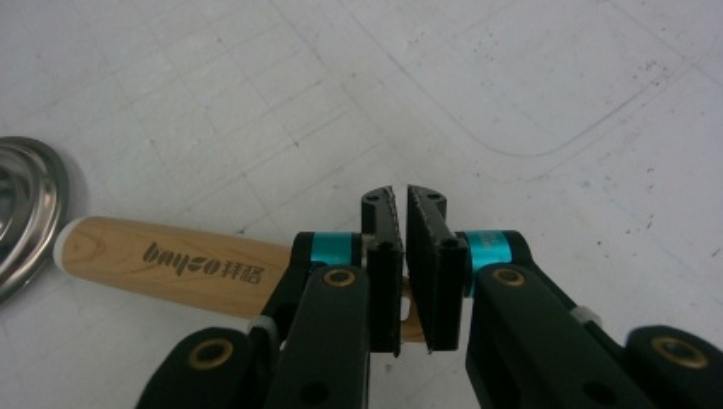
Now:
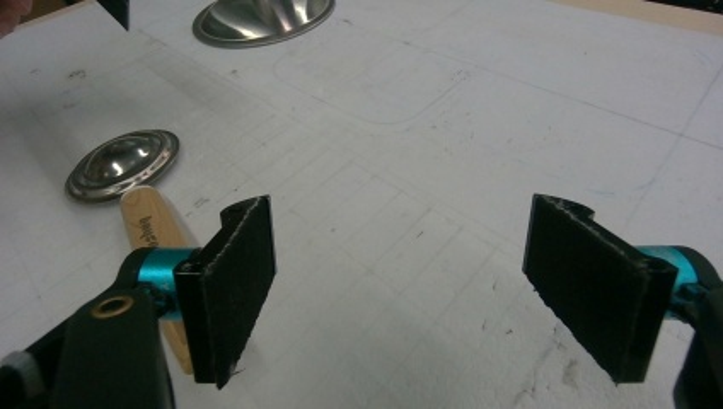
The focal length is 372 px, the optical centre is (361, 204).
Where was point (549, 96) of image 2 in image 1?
out of view
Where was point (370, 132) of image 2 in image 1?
[477, 165]
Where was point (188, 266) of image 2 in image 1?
on the gripper
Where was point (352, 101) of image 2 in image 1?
[454, 83]
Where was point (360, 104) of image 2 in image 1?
[467, 96]
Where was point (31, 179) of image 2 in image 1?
out of view
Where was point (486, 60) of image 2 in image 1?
[706, 46]
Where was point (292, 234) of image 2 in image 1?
hidden
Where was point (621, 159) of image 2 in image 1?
out of view
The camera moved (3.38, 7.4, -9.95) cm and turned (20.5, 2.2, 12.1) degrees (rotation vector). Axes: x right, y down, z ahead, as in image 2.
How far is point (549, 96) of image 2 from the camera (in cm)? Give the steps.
Match in image 1: out of view, so can't triangulate
Depth ≈ 24.5 cm
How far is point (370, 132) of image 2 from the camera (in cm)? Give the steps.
Match in image 1: (477, 165)
Lens distortion: small
Without the rotation = (477, 165) rotated by (-20.5, -2.2, -12.1) degrees = (467, 276)
Shift in y = 276 - 132 = 144 px
Pixels from centre = 276 - 204 = 72 px
Depth = (focal length × move down - pixels from centre × move ahead) / shift = (372 × 7.4 - 72 × (-9.95)) / 144 = (2752.8 - (-716.4)) / 144 = 3469.2 / 144 = 24.1 cm
